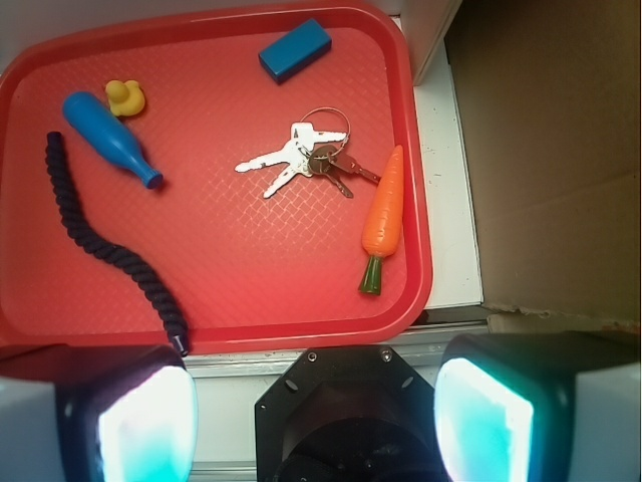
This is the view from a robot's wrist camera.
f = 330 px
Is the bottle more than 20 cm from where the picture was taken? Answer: Yep
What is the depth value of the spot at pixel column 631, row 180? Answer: 13.5 cm
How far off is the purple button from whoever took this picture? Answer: Not in view
